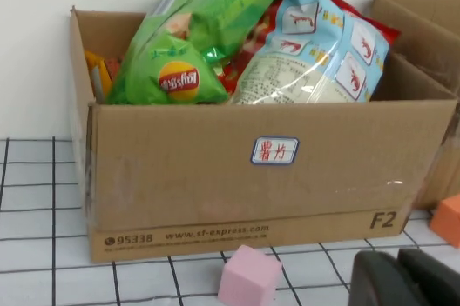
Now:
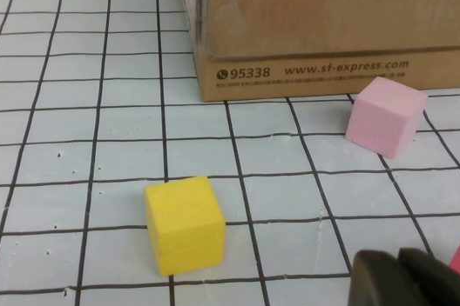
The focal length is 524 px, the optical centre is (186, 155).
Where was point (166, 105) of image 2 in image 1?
[57, 268]
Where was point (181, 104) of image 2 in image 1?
[72, 267]
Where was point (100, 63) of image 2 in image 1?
out of view
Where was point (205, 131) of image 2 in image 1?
[93, 296]
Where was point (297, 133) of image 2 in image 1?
[176, 295]
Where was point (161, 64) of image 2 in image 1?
[54, 222]
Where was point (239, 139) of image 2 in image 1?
[124, 303]
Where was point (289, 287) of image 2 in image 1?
out of view
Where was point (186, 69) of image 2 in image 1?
[78, 226]
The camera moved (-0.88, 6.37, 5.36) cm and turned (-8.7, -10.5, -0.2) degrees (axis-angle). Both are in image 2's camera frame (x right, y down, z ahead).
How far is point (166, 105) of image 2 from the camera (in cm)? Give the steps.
In image 1: (57, 268)
Lens distortion: small
Corrected for the turn = (57, 268) rotated by (8.7, 10.5, 0.2) degrees = (157, 184)
Disparity in y = 184 - 105 = 79 px
Pixels from centre = 184 - 155 = 29 px
Depth = (focal length × move down - pixels from centre × move ahead) / disparity = (524 × 6.37 - 29 × 5.36) / 79 = (3337.88 - 155.44) / 79 = 3182.44 / 79 = 40.3 cm
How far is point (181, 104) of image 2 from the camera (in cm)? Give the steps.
In image 1: (72, 267)
Lens distortion: small
Corrected for the turn = (72, 267) rotated by (8.7, 10.5, 0.2) degrees = (171, 184)
Disparity in y = 184 - 104 = 80 px
Pixels from centre = 184 - 155 = 29 px
Depth = (focal length × move down - pixels from centre × move ahead) / disparity = (524 × 6.37 - 29 × 5.36) / 80 = (3337.88 - 155.44) / 80 = 3182.44 / 80 = 39.8 cm
